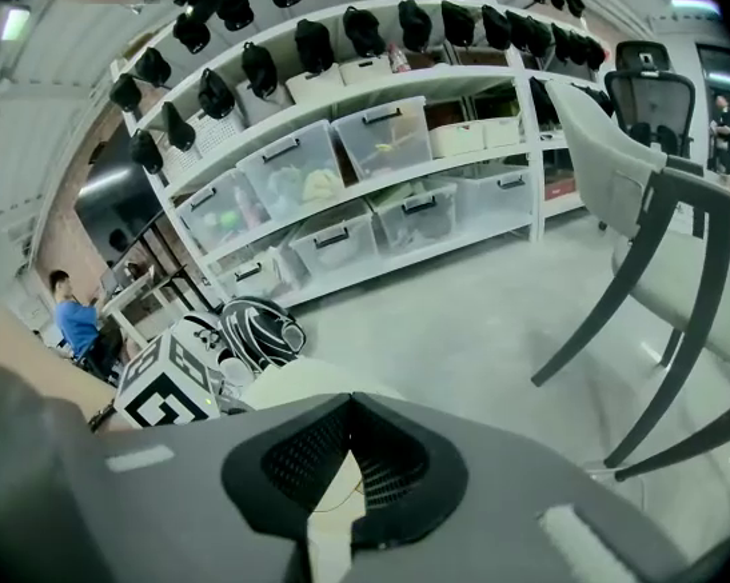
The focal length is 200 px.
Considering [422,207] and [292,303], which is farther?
[292,303]

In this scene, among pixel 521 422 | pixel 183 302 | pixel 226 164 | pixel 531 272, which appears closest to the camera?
pixel 521 422

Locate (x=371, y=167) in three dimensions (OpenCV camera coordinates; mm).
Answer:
(35, -557, 825)

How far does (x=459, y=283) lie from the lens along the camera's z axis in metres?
1.005

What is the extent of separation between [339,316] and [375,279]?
0.359 meters

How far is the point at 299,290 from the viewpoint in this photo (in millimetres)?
1100

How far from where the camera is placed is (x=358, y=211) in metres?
0.915

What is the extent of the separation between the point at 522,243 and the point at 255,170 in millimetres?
1499

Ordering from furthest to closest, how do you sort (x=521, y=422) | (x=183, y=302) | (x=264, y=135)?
(x=183, y=302)
(x=264, y=135)
(x=521, y=422)

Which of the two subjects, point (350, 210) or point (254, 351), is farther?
point (350, 210)

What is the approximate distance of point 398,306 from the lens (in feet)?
3.382

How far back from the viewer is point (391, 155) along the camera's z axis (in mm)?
797

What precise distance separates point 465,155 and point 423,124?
9.63 inches

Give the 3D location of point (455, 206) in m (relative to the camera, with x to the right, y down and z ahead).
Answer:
(0.462, -0.432, 0.940)

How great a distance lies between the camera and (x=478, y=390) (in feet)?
1.876

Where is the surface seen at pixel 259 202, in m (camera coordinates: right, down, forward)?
(-0.481, -0.417, 0.815)

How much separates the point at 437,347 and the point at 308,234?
775mm

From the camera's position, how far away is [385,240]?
1.050 meters

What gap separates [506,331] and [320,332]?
0.874m

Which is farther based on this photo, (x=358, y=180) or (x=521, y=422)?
(x=358, y=180)

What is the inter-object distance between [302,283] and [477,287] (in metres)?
0.934

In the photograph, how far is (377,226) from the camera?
1.032 metres

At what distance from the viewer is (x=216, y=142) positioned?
64.4cm
